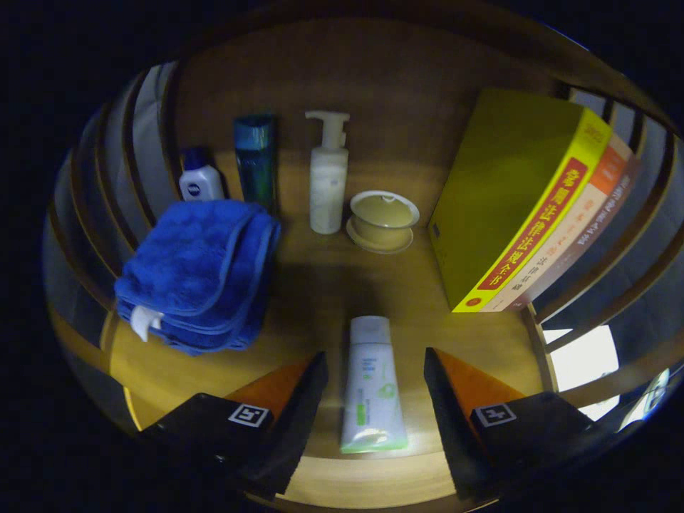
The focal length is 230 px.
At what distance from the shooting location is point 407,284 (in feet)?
1.030

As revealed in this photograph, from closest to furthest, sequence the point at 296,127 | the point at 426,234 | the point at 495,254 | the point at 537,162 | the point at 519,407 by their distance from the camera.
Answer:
1. the point at 519,407
2. the point at 537,162
3. the point at 495,254
4. the point at 296,127
5. the point at 426,234

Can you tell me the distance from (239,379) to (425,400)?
22.5 cm

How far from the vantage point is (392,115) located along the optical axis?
0.805 feet

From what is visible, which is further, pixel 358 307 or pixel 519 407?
pixel 358 307

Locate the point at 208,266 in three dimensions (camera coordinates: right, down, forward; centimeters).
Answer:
(-12.7, 0.9, 19.5)

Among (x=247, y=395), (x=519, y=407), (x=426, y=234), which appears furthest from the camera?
(x=426, y=234)

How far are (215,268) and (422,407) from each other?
0.284m

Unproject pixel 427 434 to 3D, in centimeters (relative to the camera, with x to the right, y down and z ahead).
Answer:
(8.8, 24.1, 18.2)

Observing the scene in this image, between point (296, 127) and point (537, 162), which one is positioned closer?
point (537, 162)

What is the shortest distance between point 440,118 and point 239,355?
1.402 feet

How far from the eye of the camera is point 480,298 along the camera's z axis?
249 mm

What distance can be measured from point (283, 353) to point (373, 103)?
368 mm

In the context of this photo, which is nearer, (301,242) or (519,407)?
(519,407)

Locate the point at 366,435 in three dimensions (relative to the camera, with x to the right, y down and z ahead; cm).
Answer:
(1.1, 16.5, 13.3)

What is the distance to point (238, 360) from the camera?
9.51 inches

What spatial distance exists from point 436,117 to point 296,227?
272mm

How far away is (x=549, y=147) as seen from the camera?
4.11 inches

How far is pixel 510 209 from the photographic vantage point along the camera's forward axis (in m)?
0.167

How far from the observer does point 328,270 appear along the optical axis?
0.315 metres

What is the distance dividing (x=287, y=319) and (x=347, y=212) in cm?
20.6

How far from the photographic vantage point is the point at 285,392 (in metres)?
0.089

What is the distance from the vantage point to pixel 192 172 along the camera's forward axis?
0.874ft
